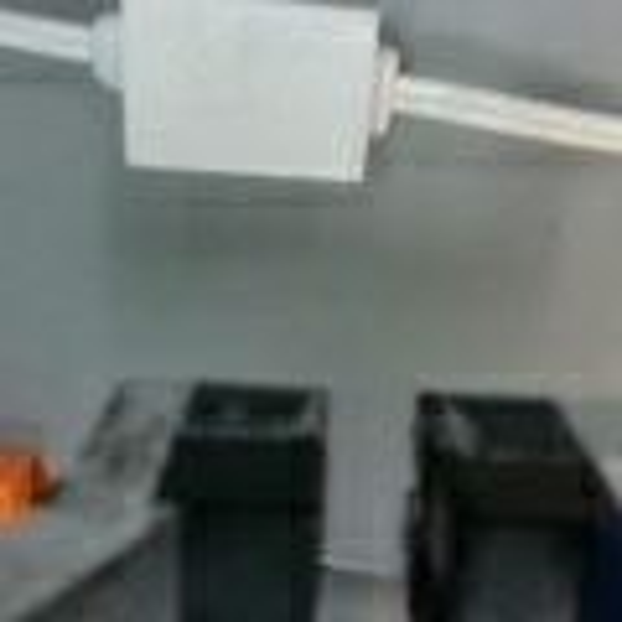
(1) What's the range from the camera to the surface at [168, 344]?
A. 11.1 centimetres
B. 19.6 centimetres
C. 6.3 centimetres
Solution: B
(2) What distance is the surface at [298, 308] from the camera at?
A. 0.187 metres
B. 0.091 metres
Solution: A
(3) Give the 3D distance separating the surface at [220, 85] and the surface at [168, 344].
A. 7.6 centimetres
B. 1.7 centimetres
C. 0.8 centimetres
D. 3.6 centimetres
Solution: A
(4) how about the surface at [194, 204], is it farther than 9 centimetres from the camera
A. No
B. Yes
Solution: B
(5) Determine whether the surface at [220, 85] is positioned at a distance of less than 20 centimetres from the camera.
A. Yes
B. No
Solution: A
